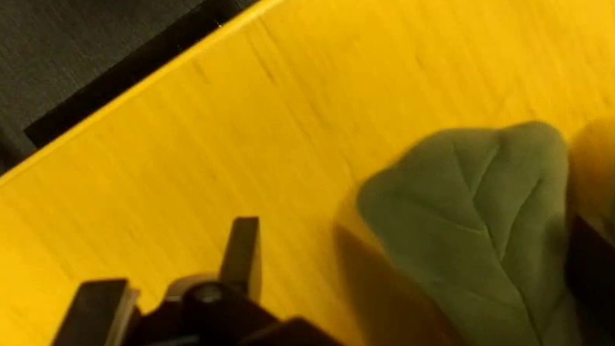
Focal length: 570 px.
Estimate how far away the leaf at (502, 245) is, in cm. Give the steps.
Physical size ≈ 4.9 cm
Endpoints: (386, 253), (565, 241)
Apparent size = √((565 - 386)² + (253 - 241)²) = 179 px
Distance from the camera = focal length × physical size / apparent size = 570 × 4.9 / 179 = 15.6 cm
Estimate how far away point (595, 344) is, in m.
0.148
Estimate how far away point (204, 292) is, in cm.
11.7
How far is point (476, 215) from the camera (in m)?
0.158
